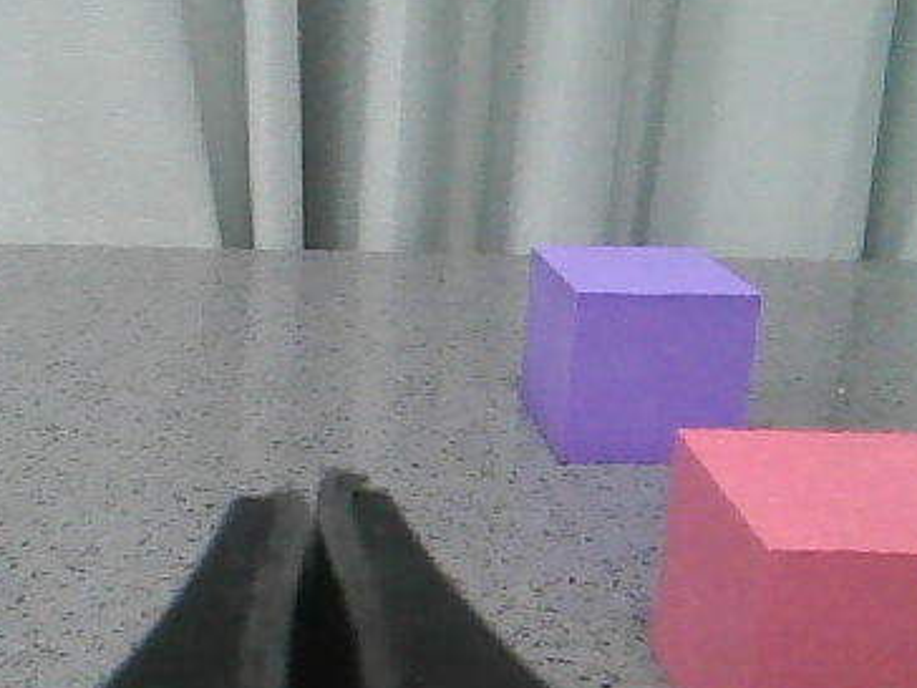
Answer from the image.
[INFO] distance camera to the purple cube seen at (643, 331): 15.7 in
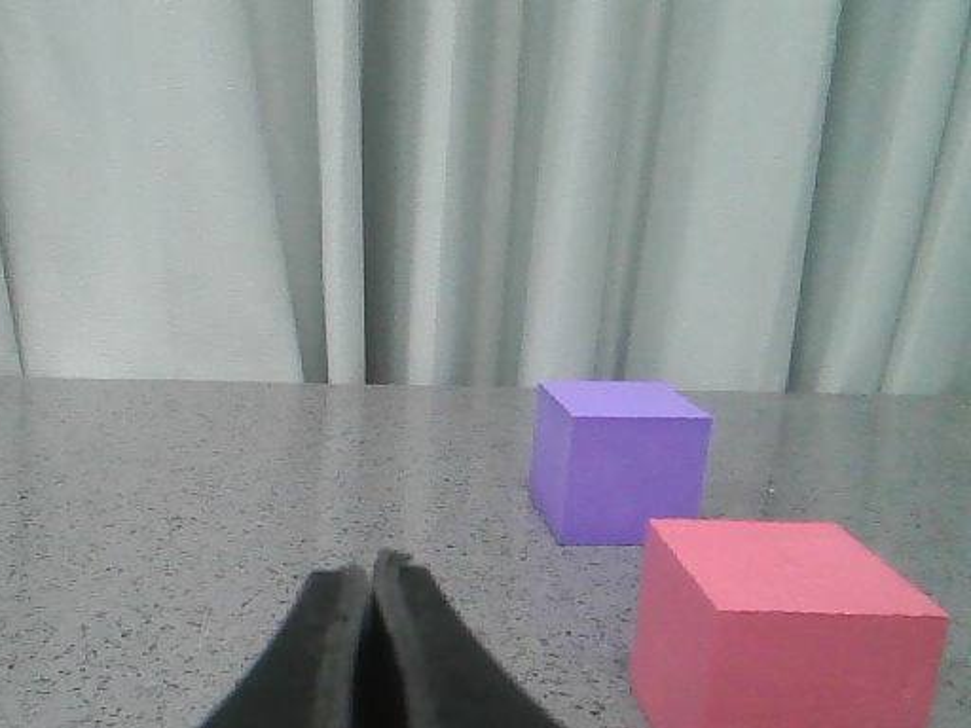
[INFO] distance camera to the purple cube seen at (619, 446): 15.7 in
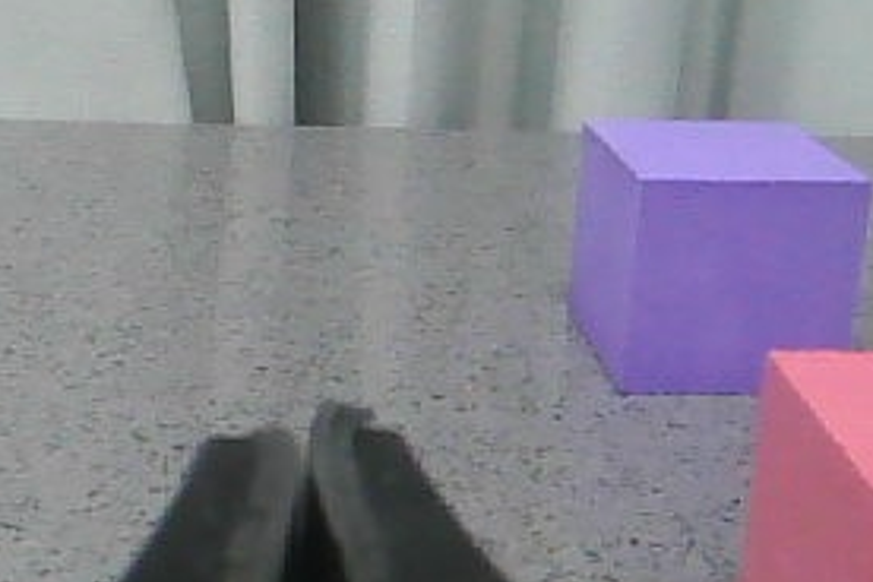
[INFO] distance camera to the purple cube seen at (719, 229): 15.7 in
